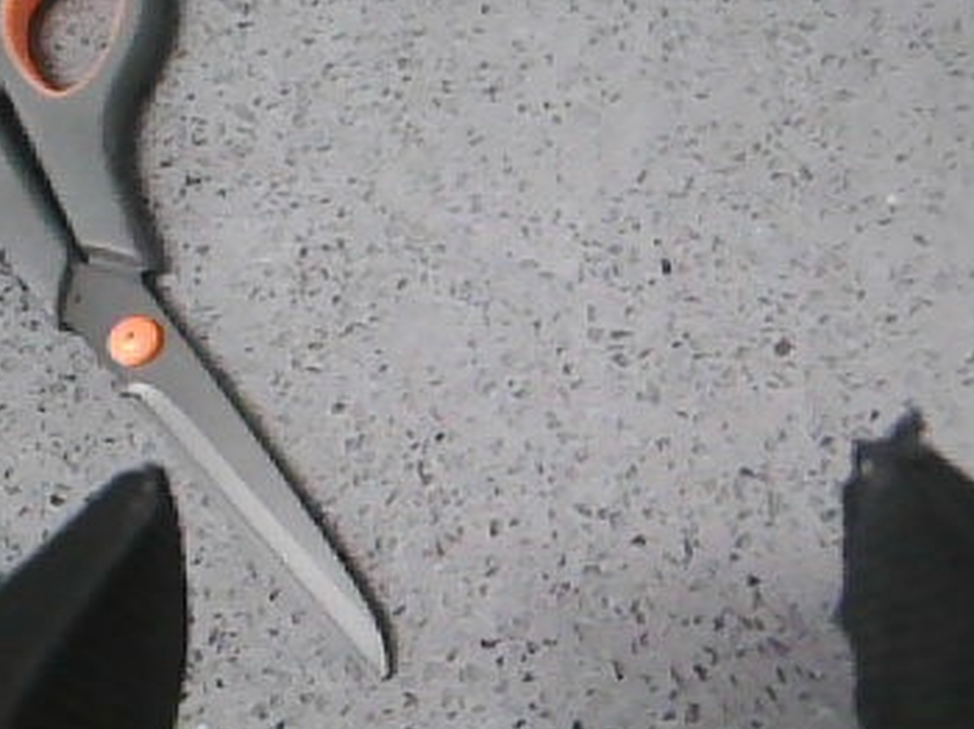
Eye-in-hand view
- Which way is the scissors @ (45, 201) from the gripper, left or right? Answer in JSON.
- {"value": "left"}
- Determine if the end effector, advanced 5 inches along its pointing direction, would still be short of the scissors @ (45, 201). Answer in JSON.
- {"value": true}
